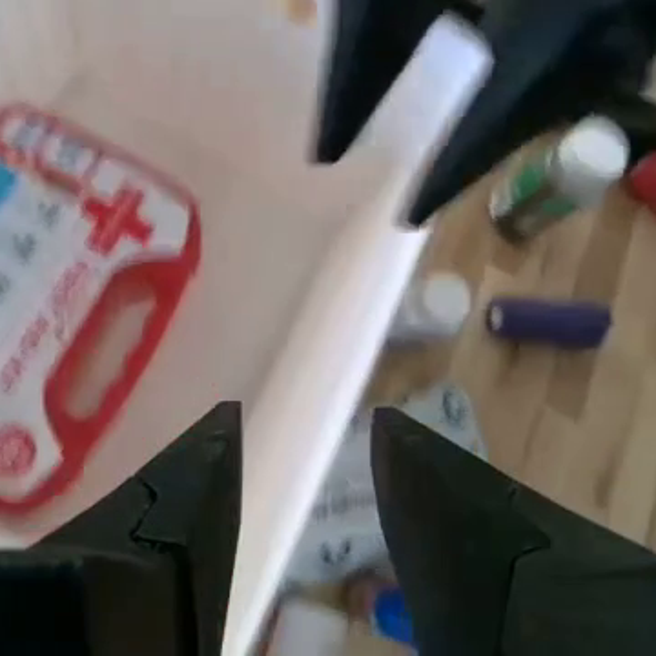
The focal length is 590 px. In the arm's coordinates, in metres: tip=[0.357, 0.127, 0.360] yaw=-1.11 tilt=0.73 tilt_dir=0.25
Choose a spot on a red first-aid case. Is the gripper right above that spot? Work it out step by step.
Red first-aid case: at (37, 409)
Where the gripper would land: (189, 524)
Offset right in the picture ≈ -0.101 m
Offset up in the picture ≈ 0.061 m
Picture right, in the arm's axes = (cos(yaw), sin(yaw)) = (cos(-1.11), sin(-1.11)) = (0.445, -0.896)
Picture up, in the arm's axes = (-sin(yaw), cos(yaw)) = (0.896, 0.445)
Move = offset right × picture right + offset up × picture up = -0.101 × (0.445, -0.896) + 0.061 × (0.896, 0.445) = (0.010, 0.118) m
New position = tip + move = (0.357, 0.127) + (0.010, 0.118) = (0.367, 0.245) m
Distance to move = √(0.010² + 0.118²) = 0.118 m
Lined up (within 0.02 m)? 0.118 ≥ 0.02, so no
